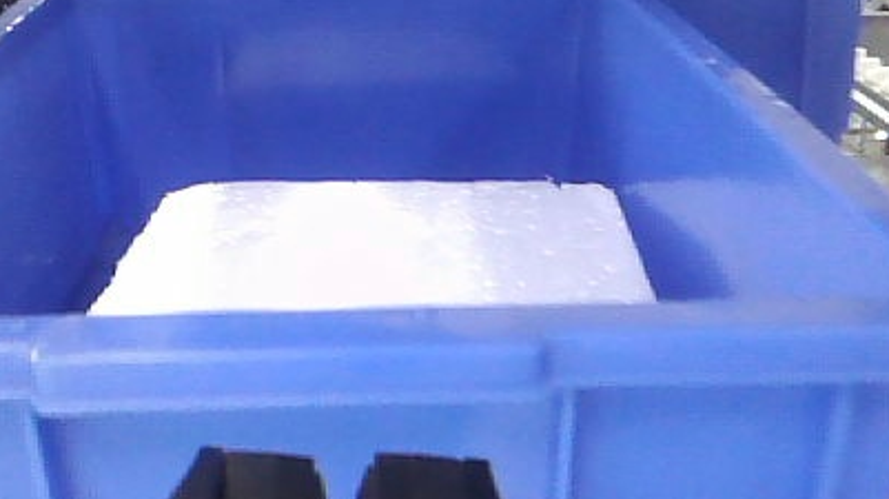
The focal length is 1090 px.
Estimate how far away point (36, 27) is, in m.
0.626
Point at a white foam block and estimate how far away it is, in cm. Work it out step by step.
Location: (227, 247)
Edge pixels: (130, 249), (631, 238)
Apparent span = sqrt((631 - 130)^2 + (249 - 238)^2) = 501 px
Physical span ≈ 23.9 cm
Depth = focal length * physical span / apparent span = 1090 * 23.9 / 501 = 52.0 cm
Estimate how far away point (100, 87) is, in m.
0.706
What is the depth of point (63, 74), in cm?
66.6
